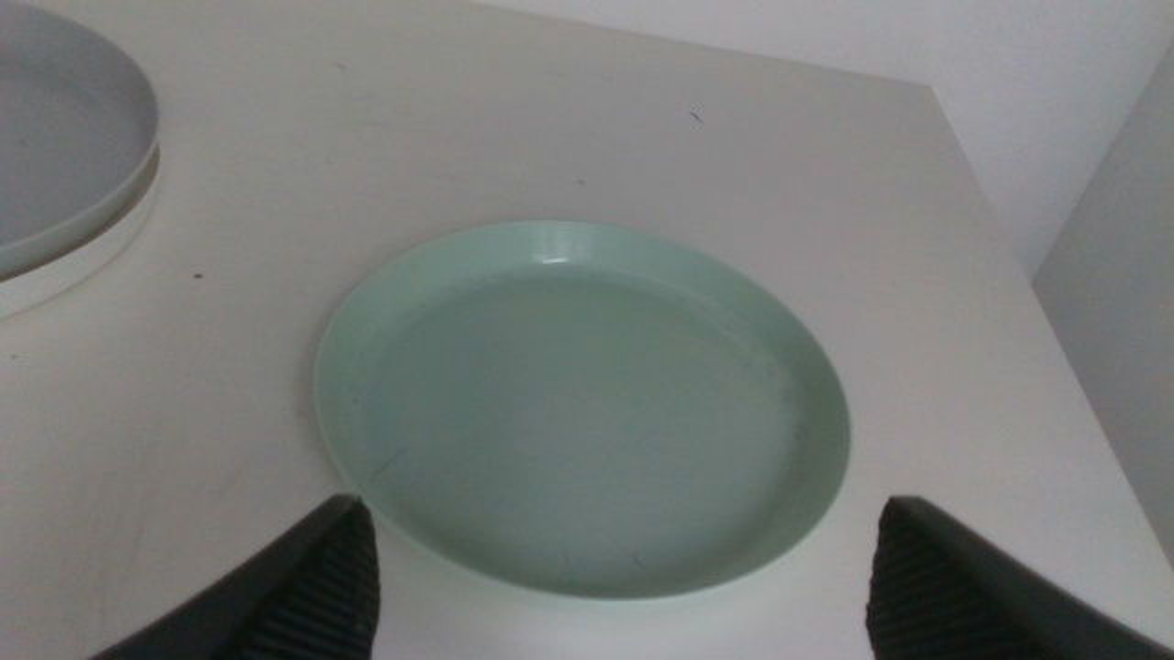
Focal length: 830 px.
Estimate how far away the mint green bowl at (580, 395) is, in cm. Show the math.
True size ≈ 19.0 cm
Edge pixels: (321, 344), (842, 474)
Size in the image = √((842 − 321)² + (474 − 344)²) = 537 px
Distance from the camera = focal length × true size ÷ size in the image = 830 × 19.0 ÷ 537 = 29.4 cm
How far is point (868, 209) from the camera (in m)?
0.457
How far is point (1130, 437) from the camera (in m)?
0.564
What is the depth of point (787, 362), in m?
0.337
